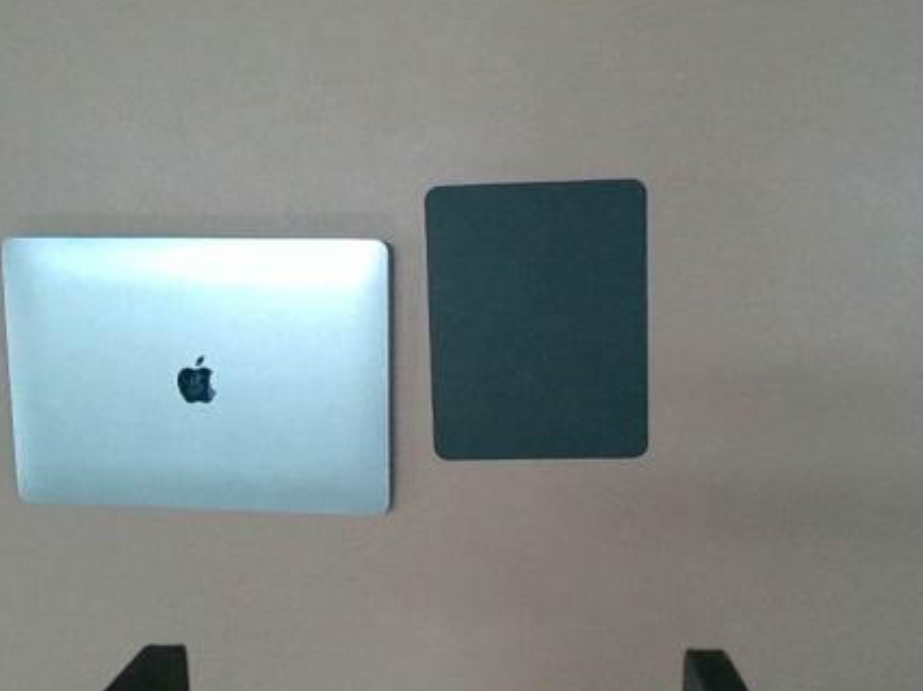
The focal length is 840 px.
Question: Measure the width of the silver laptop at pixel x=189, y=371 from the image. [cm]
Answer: 21.0 centimeters

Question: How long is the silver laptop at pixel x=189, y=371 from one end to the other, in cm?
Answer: Maybe 30.5 centimeters.

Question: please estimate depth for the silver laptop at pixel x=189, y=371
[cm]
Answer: The depth is 65.4 centimeters.

